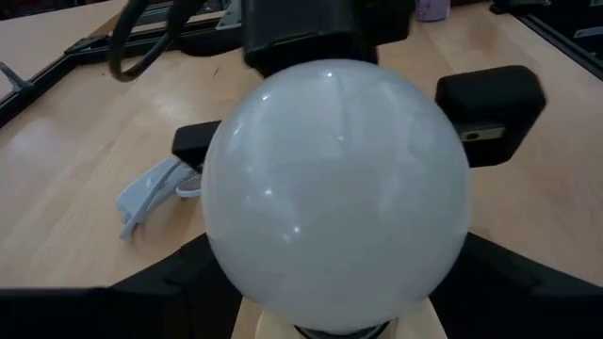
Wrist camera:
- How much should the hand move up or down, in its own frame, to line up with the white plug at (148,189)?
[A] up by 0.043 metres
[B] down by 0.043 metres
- B
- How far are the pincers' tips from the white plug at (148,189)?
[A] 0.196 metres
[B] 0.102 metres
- A
